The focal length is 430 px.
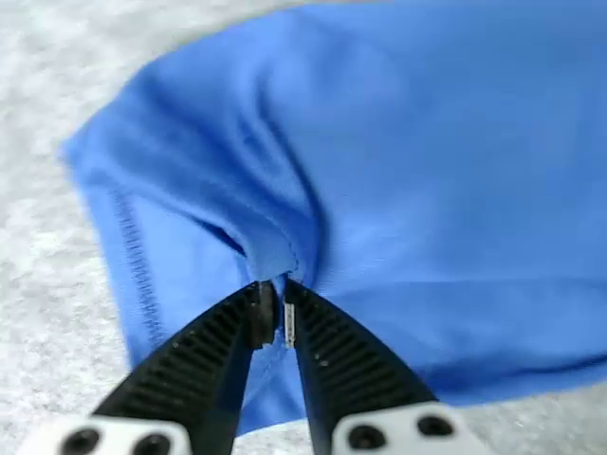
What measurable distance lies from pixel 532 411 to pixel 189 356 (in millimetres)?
178

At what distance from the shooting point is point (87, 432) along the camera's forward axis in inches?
2.88

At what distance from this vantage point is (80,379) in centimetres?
18.7

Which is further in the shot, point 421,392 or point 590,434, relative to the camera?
point 590,434

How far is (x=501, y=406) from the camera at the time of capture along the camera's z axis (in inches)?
7.72

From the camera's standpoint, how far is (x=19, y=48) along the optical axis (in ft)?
0.437

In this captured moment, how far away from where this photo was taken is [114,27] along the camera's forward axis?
0.430ft

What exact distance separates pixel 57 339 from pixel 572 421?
232mm

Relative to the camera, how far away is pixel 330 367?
9.3 cm

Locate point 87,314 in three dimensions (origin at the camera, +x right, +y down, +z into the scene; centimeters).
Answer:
(-8.1, 3.6, 17.3)

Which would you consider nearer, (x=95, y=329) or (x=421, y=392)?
(x=421, y=392)

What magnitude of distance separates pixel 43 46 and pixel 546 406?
0.245m

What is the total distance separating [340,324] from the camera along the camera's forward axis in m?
0.106

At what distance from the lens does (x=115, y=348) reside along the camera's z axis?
180mm

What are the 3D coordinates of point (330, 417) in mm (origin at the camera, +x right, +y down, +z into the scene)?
(7, 36, 80)

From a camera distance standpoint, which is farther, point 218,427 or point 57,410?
point 57,410

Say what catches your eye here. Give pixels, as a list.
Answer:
- blue shirt [428, 189]
